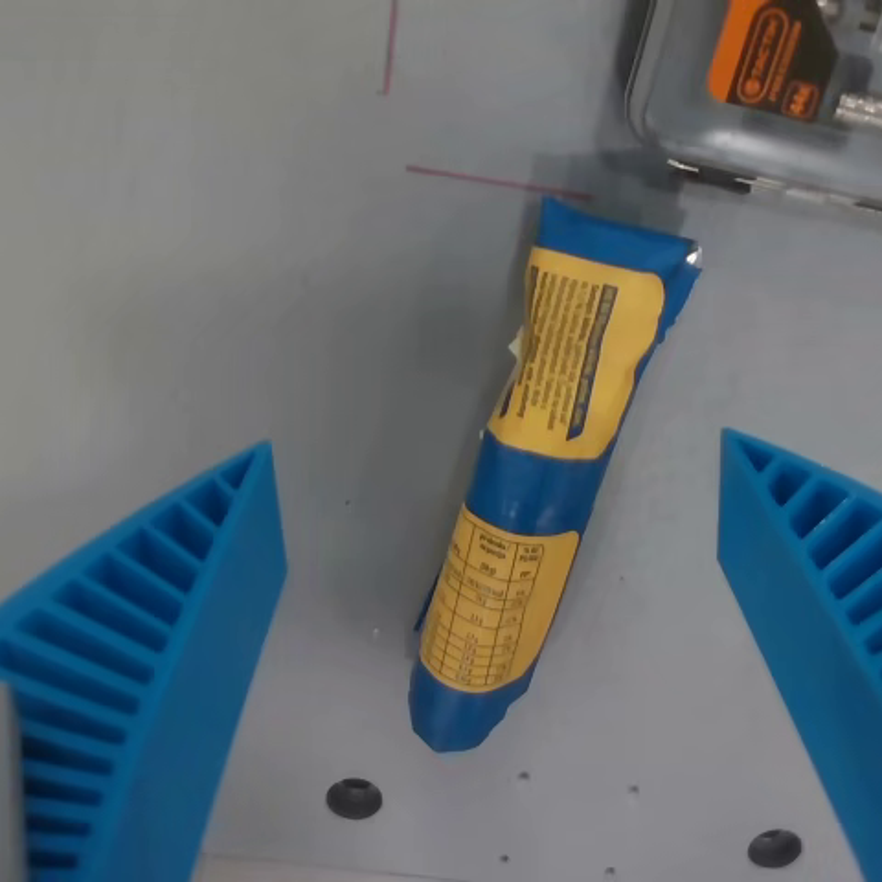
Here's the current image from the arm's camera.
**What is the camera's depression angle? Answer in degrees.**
63°.

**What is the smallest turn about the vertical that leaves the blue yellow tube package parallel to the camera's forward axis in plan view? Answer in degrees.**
10°.

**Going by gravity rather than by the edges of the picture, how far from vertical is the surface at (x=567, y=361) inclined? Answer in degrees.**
84°.

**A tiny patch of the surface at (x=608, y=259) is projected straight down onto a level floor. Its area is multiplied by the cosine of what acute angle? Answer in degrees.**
30°.

